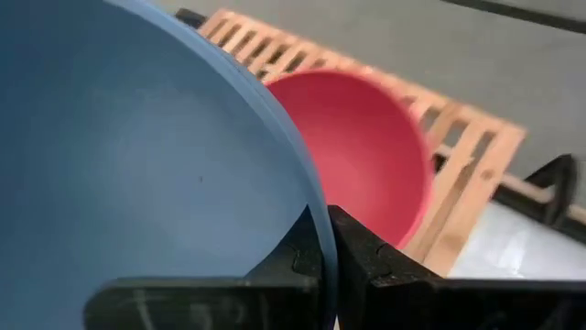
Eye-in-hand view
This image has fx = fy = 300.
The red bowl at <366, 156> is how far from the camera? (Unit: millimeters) 225mm
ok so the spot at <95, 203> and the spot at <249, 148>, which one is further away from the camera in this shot the spot at <95, 203>
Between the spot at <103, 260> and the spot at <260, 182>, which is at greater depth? the spot at <103, 260>
